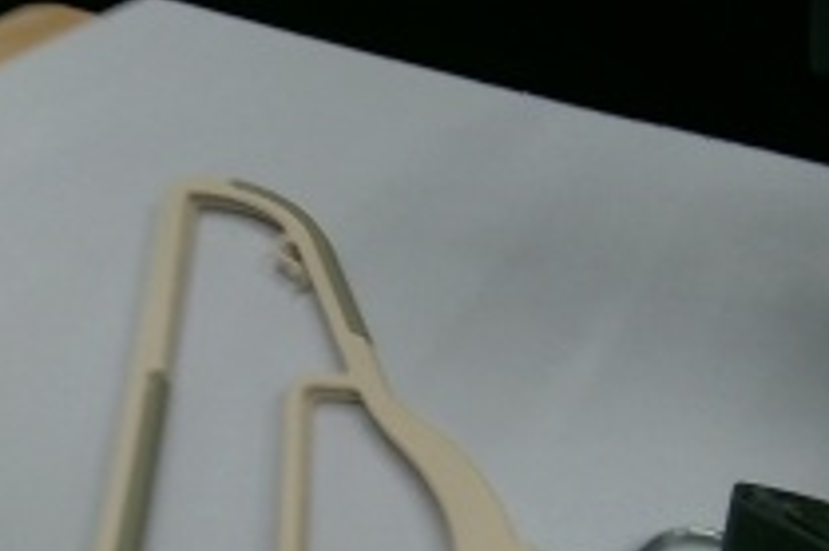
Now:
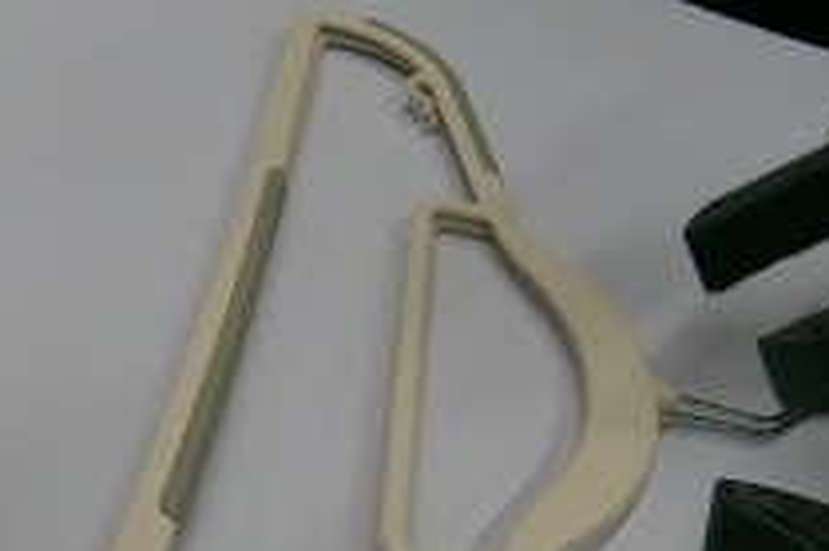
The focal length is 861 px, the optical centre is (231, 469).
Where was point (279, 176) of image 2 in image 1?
[160, 376]
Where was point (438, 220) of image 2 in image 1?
[312, 394]
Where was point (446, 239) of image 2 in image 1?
[321, 411]
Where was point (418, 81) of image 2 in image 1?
[286, 242]
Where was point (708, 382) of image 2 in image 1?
[569, 528]
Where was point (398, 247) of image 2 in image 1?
[276, 429]
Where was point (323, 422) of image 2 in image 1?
out of view
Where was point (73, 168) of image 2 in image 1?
out of view
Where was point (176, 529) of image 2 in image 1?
out of view
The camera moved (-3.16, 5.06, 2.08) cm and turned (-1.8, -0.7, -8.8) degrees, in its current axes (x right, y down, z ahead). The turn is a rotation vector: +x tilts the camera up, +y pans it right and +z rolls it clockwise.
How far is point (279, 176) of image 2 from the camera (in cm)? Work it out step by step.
Match in image 1: (160, 376)
Lens distortion: small
Without the rotation = (160, 376) rotated by (1.8, 0.7, 8.8) degrees = (187, 340)
Parallax in y = 340 - 176 = 164 px
Pixels from centre = 340 - 469 = -129 px
Depth = (focal length · move down - pixels from centre · move ahead) / parallax = (861 · 5.06 - (-129) · 2.08) / 164 = (4356.66 - (-268.32)) / 164 = 4624.98 / 164 = 28.2 cm
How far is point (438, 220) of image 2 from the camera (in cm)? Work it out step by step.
Match in image 1: (312, 394)
Lens distortion: small
Without the rotation = (312, 394) rotated by (1.8, 0.7, 8.8) degrees = (335, 381)
Parallax in y = 381 - 220 = 161 px
Pixels from centre = 381 - 469 = -88 px
Depth = (focal length · move down - pixels from centre · move ahead) / parallax = (861 · 5.06 - (-88) · 2.08) / 161 = (4356.66 - (-183.04)) / 161 = 4539.7 / 161 = 28.2 cm
